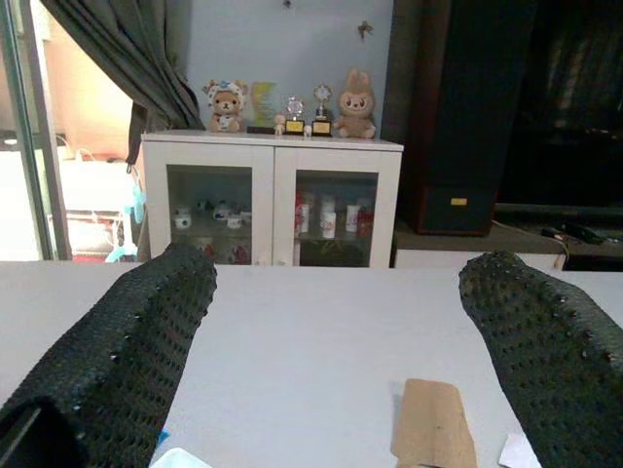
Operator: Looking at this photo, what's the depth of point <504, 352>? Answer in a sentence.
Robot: Point <504, 352> appears at a camera distance of 8.7 centimetres.
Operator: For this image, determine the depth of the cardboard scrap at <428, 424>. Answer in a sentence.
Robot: The cardboard scrap at <428, 424> has a depth from the camera of 32.9 centimetres.
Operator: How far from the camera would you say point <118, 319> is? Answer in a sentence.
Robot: Relative to the camera, point <118, 319> sits at a depth of 6.5 centimetres.
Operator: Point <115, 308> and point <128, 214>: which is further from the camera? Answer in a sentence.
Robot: Between point <115, 308> and point <128, 214>, the one lying at greater depth is point <128, 214>.
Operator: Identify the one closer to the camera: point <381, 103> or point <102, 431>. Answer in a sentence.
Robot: Between point <381, 103> and point <102, 431>, the one closer to the camera is point <102, 431>.
